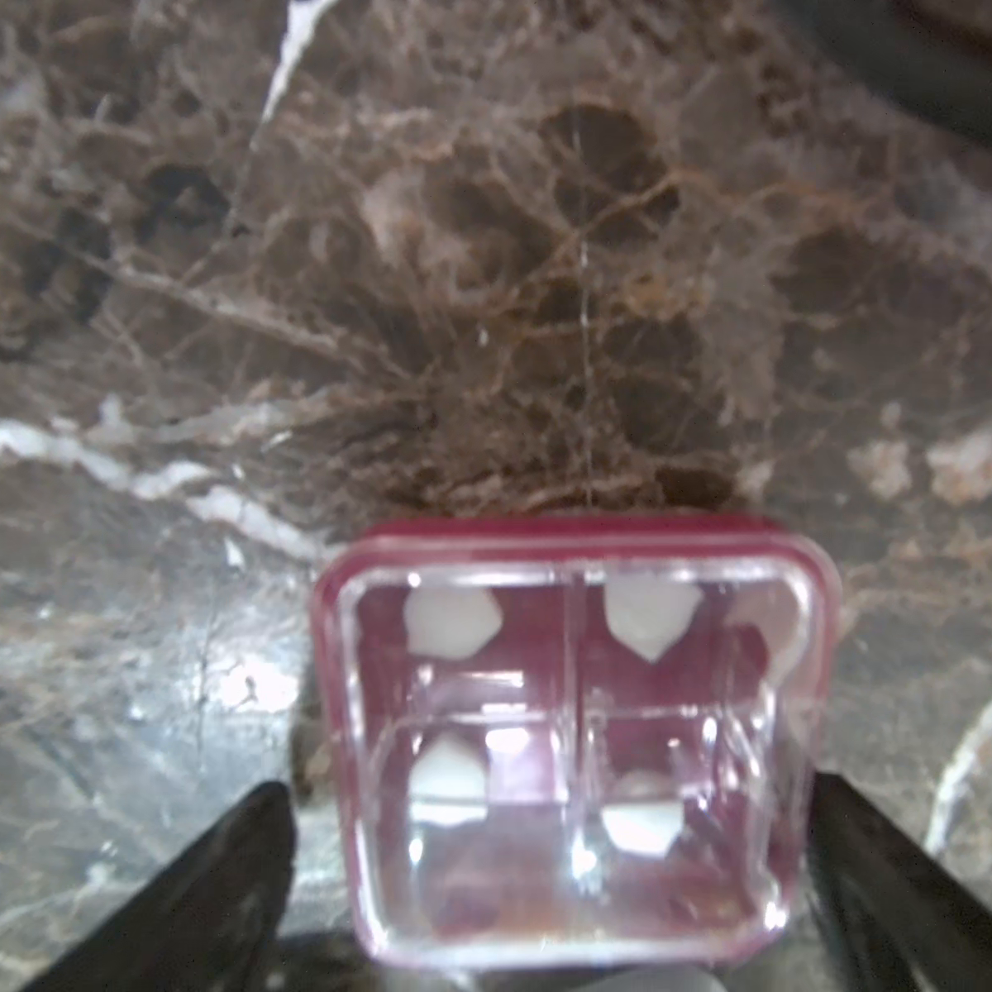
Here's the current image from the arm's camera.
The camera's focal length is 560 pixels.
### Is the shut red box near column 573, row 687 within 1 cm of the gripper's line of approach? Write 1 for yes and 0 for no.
0

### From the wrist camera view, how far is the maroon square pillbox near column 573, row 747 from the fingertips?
About 1.2 cm.

